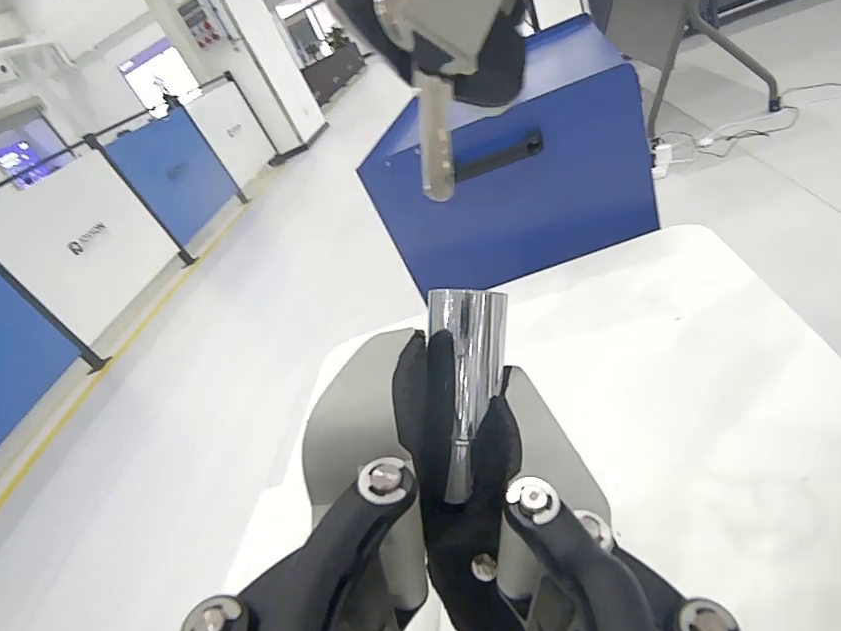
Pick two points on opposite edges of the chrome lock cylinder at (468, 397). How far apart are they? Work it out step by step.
Actual span: about 5.0 cm
Opposite edges: (468, 289), (468, 497)
Span in the image = 497 - 289 = 208 px
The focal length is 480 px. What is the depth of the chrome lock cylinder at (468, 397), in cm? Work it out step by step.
Depth = focal length * actual span / span in the image = 480 * 5.0 / 208 = 11.5 cm
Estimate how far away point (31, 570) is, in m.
1.726
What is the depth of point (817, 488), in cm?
33.8
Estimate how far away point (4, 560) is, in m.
1.855
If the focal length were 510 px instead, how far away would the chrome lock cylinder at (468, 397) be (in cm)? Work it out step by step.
Depth = focal length * actual span / span in the image = 510 * 5.0 / 208 = 12.3 cm
